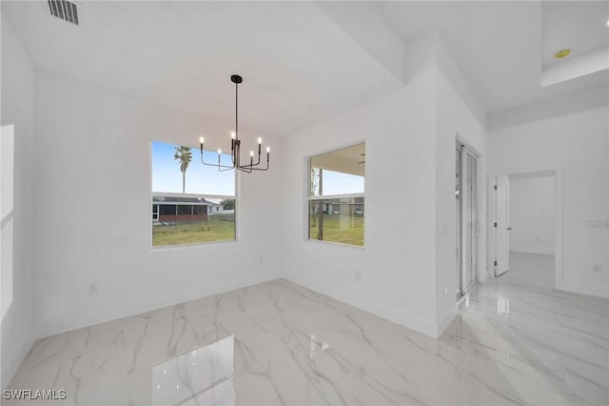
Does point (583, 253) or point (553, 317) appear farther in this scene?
point (583, 253)

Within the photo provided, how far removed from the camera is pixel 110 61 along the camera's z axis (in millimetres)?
2215

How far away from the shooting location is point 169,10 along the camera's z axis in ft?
5.45

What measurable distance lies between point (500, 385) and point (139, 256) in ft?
12.3

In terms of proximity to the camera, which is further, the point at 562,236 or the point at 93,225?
the point at 562,236

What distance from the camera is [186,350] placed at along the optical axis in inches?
81.9

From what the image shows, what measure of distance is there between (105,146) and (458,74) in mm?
4362

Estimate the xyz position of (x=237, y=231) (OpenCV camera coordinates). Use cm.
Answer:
(-112, 47, 388)

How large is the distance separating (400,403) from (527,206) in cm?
810

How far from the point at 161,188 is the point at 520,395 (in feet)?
13.3

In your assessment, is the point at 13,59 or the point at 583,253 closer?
the point at 13,59

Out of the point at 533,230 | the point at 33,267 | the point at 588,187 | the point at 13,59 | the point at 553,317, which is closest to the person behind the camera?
the point at 13,59

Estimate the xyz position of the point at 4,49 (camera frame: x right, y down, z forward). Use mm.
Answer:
(-2251, -1152, 1736)

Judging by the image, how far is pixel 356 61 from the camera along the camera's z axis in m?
2.20

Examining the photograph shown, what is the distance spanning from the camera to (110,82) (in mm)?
2551

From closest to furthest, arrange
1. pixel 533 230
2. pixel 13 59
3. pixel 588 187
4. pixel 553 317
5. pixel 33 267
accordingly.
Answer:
pixel 13 59
pixel 33 267
pixel 553 317
pixel 588 187
pixel 533 230

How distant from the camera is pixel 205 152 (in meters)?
3.61

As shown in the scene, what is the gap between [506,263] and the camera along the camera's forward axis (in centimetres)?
476

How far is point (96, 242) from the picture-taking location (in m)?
2.61

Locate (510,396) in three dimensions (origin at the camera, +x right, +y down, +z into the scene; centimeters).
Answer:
(139, 131, 156)

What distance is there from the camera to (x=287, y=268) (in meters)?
4.23

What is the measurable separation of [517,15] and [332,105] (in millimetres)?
1949

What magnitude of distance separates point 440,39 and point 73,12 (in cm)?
320
